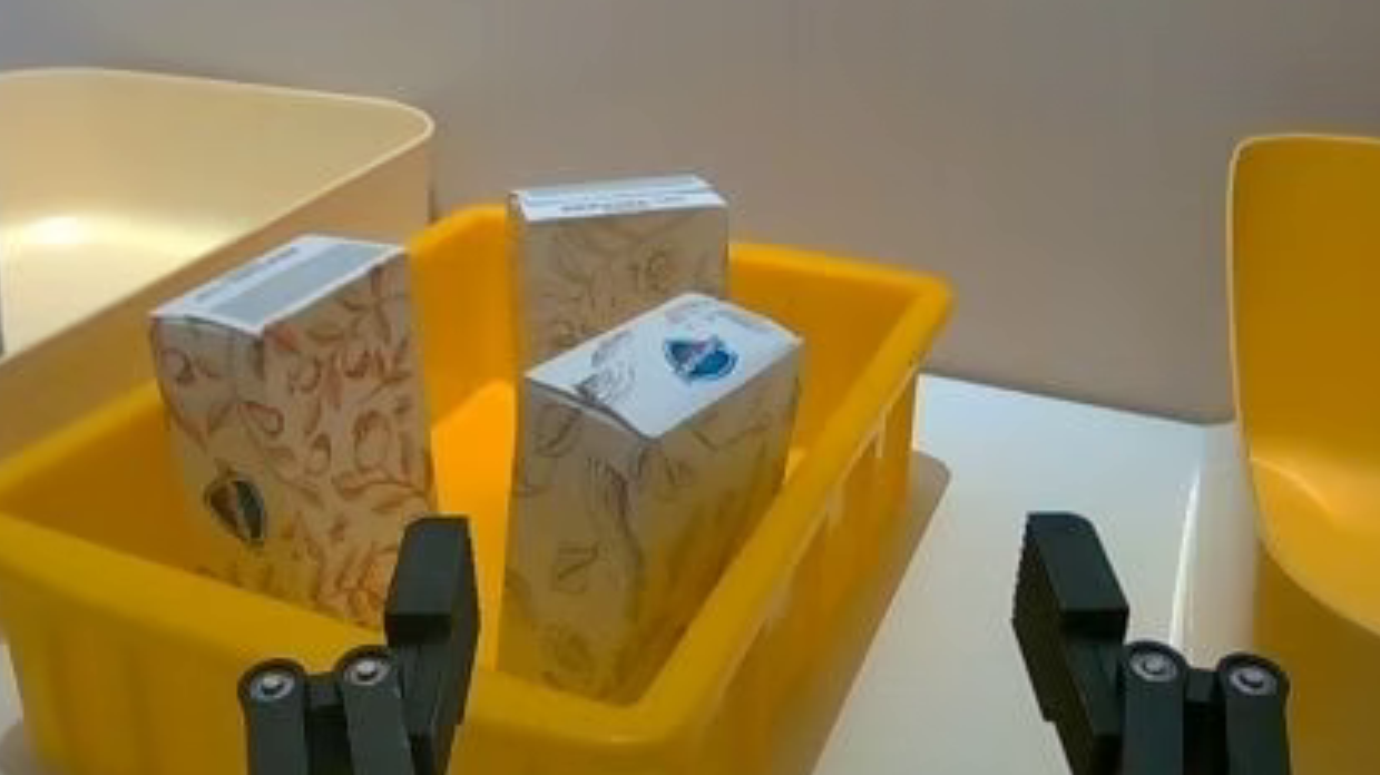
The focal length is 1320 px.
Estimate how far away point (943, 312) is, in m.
0.40
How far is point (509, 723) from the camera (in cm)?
22.5
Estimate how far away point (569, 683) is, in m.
0.30
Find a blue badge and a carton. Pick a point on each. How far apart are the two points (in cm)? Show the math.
Blue badge: pixel (700, 355), depth ≈ 28.6 cm
Carton: pixel (653, 432), depth ≈ 26.1 cm
Gap across the image ≈ 1.7 cm
Depth gap = 28.6 − 26.1 = 2.5 cm
Total distance = √(gap across the image² + depth gap²) = √(1.7² + 2.5²) = 3.0 cm
